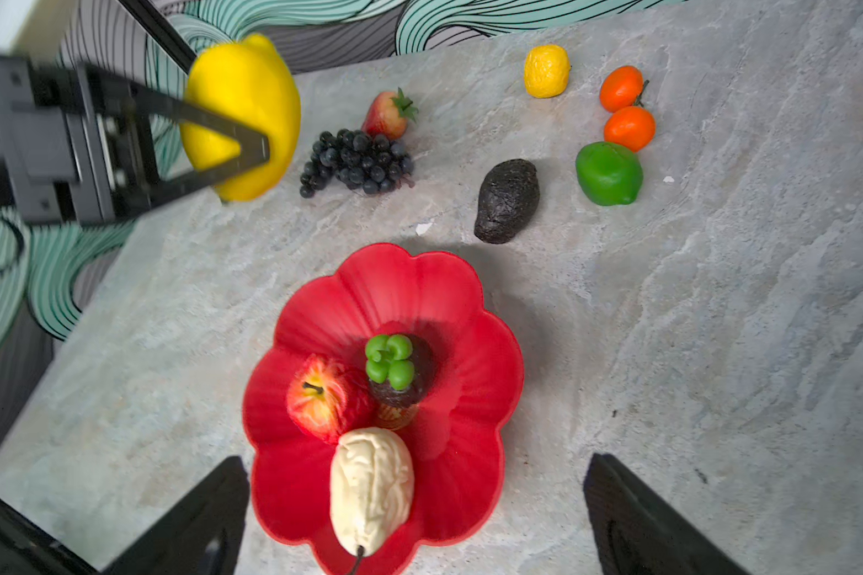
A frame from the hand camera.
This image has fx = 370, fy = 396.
Question: Looking from the gripper camera, is the avocado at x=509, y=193 or the lemon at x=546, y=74 the one closer to the fingertips? Format: JSON
Answer: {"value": "avocado"}

Question: Looking at this image, which object is closer to the gripper's fingertips: the red apple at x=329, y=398 or the red scalloped fruit bowl at x=388, y=292? Format: JSON
Answer: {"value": "red apple"}

